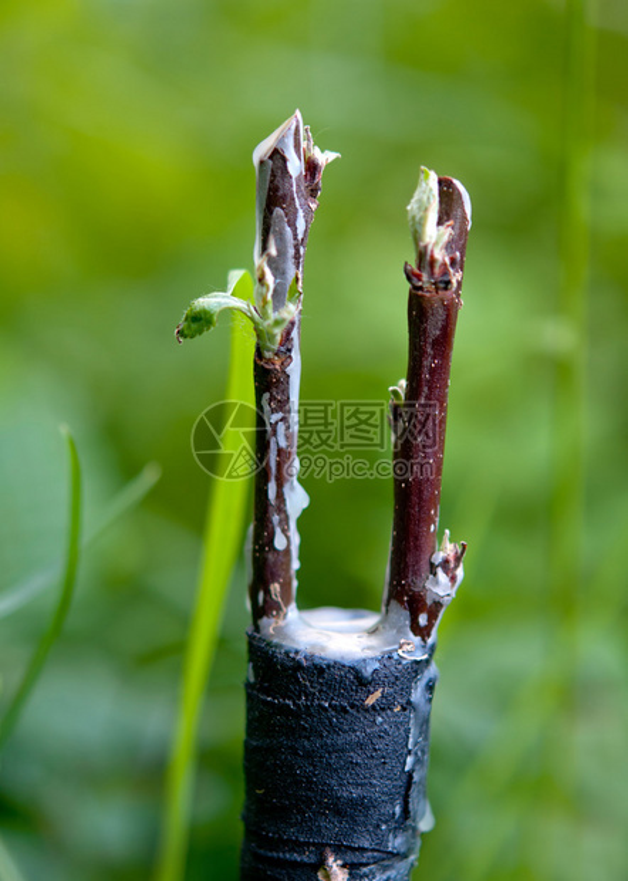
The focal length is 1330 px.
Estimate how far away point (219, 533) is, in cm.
28.3
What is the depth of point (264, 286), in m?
0.20
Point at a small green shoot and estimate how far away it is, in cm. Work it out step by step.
Pixel: (245, 306)
Endpoints: (182, 319), (299, 299)
Size in pixels = sqrt((299 - 182)^2 + (319 - 299)^2) = 119 px
Physical size: about 1.9 cm
Distance = focal length * physical size / size in pixels = 1330 * 1.9 / 119 = 21.2 cm
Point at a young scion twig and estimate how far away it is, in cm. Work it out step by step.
Pixel: (280, 367)
Endpoints: (272, 618), (297, 111)
Size in pixels = sqrt((297 - 272)^2 + (618 - 111)^2) = 508 px
Physical size: about 8.1 cm
Distance = focal length * physical size / size in pixels = 1330 * 8.1 / 508 = 21.2 cm
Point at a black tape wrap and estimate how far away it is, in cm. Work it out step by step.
Pixel: (333, 763)
Endpoints: (324, 877), (341, 661)
Size in pixels = sqrt((341 - 324)^2 + (877 - 661)^2) = 217 px
Physical size: about 3.6 cm
Distance = focal length * physical size / size in pixels = 1330 * 3.6 / 217 = 22.1 cm
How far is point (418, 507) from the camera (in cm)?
21.6
